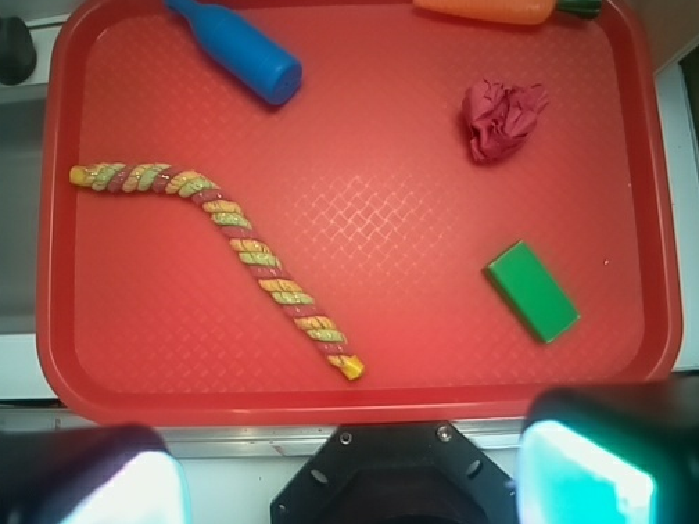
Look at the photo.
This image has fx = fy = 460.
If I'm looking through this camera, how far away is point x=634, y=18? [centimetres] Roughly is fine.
The depth is 30 centimetres.
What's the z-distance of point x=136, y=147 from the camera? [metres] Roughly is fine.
Estimated at 0.30 metres.
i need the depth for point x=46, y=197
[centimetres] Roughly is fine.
It's roughly 28 centimetres from the lens.
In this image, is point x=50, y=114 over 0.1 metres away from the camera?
yes
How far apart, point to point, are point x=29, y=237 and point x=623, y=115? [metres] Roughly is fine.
Roughly 0.41 metres in a straight line.
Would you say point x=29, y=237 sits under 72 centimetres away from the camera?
yes
